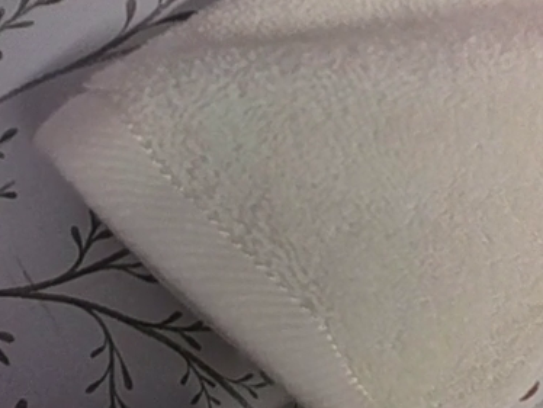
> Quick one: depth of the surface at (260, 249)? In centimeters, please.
9.9 cm
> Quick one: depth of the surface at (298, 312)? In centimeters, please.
10.2 cm
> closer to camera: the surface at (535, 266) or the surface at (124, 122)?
the surface at (124, 122)
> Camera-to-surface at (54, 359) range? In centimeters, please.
9.6 cm
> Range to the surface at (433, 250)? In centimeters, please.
10.6 cm
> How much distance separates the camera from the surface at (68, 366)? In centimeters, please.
9.7 cm
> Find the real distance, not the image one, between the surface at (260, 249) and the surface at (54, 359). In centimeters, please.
5.1 cm
